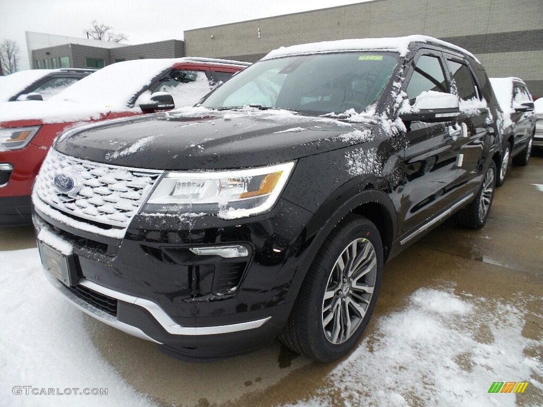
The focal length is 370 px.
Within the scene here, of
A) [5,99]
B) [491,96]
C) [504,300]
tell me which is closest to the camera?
[504,300]

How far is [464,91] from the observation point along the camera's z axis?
10.7ft

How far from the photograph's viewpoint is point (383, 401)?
176 cm

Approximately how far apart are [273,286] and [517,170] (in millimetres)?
7927

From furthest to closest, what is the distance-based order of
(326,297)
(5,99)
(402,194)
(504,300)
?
1. (5,99)
2. (504,300)
3. (402,194)
4. (326,297)

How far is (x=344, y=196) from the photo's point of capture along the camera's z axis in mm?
1748

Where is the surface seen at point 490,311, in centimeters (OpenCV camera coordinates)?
(149, 73, 250)

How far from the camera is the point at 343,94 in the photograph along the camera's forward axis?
2.42 meters

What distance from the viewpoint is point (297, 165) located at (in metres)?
1.61

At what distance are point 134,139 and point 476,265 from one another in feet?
9.86

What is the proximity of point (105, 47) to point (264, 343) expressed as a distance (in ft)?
129

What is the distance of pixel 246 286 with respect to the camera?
58.5 inches

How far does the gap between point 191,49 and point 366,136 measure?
30.9 meters

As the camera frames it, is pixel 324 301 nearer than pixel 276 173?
No

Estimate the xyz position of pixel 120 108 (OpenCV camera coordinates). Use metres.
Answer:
(-1.59, -1.00, 3.86)

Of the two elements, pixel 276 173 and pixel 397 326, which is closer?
pixel 276 173

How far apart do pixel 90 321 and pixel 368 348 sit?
5.51 feet

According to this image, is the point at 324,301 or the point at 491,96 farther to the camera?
the point at 491,96

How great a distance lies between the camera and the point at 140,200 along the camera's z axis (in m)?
1.49

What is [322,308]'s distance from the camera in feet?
5.87

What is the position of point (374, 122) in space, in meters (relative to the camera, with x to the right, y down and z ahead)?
(0.59, -0.47, 2.12)

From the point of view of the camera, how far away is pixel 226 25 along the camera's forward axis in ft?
89.1

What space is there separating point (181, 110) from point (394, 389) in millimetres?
2252
